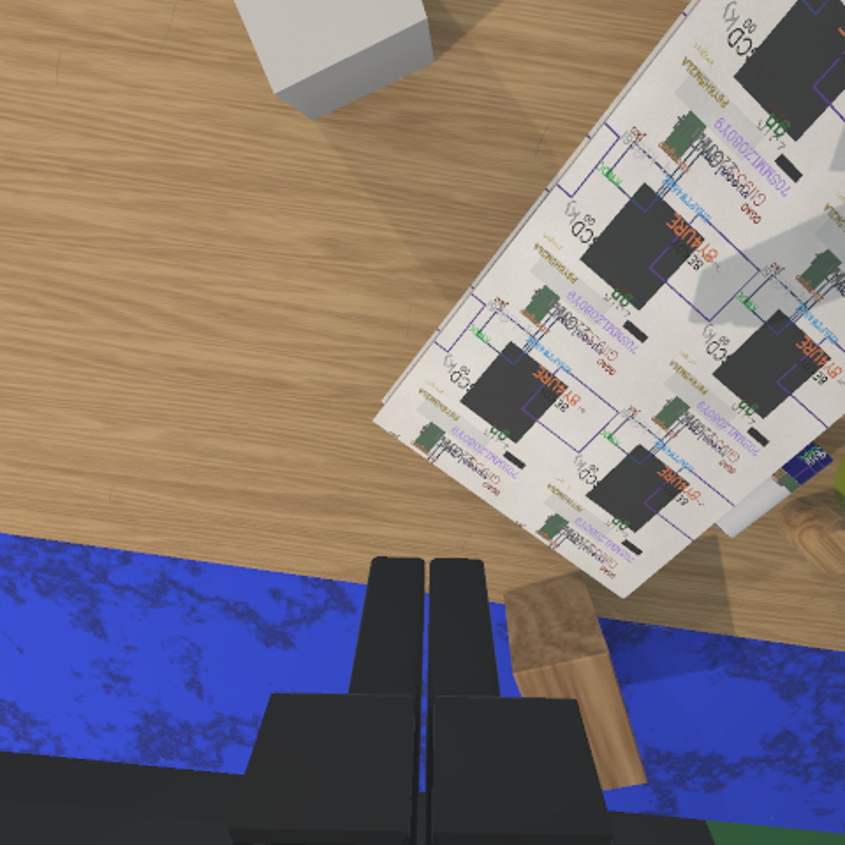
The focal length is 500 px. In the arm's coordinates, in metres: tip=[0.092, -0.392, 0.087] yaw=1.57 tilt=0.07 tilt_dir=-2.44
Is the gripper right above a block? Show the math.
Block: at (573, 668)
Spot straight below the gripper: (440, 442)
Error right in the image: about 0.057 m
Error up in the image: about -0.086 m
Image right, in the arm's axes = (cos(yaw), sin(yaw)) = (cos(1.57), sin(1.57)) = (0.001, 1.000)
Image up, in the arm's axes = (-sin(yaw), cos(yaw)) = (-1.000, 0.001)
Move = error right * image right + error up * image up = 0.057 * (0.001, 1.000) + (-0.086) * (-1.000, 0.001) = (0.086, 0.057) m
New position = tip + move = (0.092, -0.392) + (0.086, 0.057) = (0.178, -0.335) m
Length of the move = sqrt(0.086^2 + 0.057^2) = 0.103 m
Lined up (within 0.02 m)? 0.103 >= 0.02, so no
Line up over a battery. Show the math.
Battery: at (775, 488)
Spot straight below the gripper: (440, 442)
Error right in the image: about 0.139 m
Error up in the image: about -0.019 m
Image right, in the arm's axes = (cos(yaw), sin(yaw)) = (cos(1.57), sin(1.57)) = (0.001, 1.000)
Image up, in the arm's axes = (-sin(yaw), cos(yaw)) = (-1.000, 0.001)
Move = error right * image right + error up * image up = 0.139 * (0.001, 1.000) + (-0.019) * (-1.000, 0.001) = (0.019, 0.139) m
New position = tip + move = (0.092, -0.392) + (0.019, 0.139) = (0.111, -0.253) m
Length of the move = sqrt(0.019^2 + 0.139^2) = 0.140 m
Lined up already (within 0.02 m)? 0.140 >= 0.02, so no
